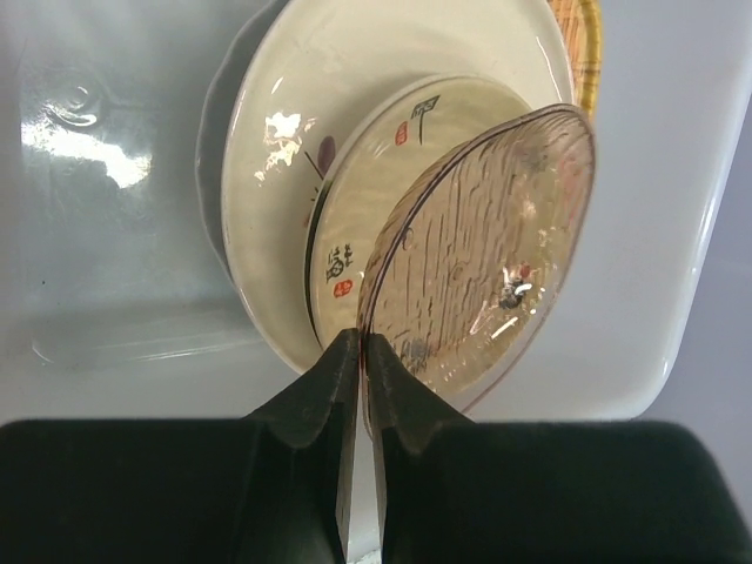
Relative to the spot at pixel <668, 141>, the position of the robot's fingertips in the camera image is lower.
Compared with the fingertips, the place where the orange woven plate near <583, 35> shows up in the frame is higher.
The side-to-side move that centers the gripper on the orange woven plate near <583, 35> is 12.2cm to the right.
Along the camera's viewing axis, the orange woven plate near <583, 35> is 25.7cm out.
